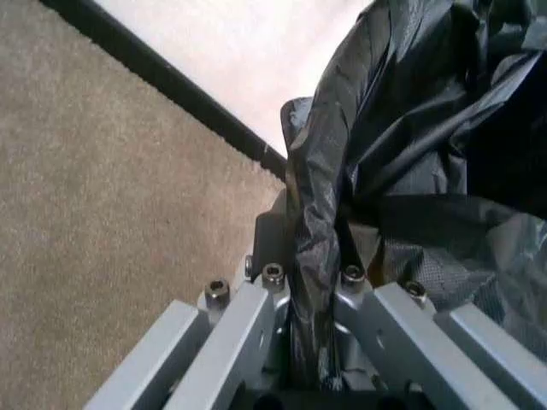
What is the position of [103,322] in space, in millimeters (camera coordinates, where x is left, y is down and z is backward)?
(215, 111, -350)

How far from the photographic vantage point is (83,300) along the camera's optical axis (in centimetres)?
33.9

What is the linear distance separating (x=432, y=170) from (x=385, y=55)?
7.2cm

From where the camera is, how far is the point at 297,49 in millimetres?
458

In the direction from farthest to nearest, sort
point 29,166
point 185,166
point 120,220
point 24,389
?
point 185,166 → point 120,220 → point 29,166 → point 24,389

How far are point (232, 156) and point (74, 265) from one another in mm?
333

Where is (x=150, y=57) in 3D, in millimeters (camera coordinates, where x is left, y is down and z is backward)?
(203, -187, -459)

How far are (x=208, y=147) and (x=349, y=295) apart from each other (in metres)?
0.504

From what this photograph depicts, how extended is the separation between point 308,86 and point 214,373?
500 millimetres

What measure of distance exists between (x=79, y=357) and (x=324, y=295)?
35.4cm

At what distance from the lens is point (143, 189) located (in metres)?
0.435

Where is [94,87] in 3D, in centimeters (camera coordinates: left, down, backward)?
(27.1, -13.6, -41.8)

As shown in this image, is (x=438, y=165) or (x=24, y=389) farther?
(x=24, y=389)

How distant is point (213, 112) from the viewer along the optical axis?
0.545 metres

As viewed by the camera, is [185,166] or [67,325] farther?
[185,166]

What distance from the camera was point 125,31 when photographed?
1.400 ft

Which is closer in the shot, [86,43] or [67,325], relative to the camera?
[67,325]

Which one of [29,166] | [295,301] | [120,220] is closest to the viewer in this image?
[295,301]

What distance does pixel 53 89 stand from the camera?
0.375 m

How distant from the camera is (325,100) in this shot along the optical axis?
11.1 cm

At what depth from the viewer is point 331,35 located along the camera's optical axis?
17.34 inches

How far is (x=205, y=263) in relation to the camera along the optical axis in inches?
19.11

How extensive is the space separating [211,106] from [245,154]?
125mm
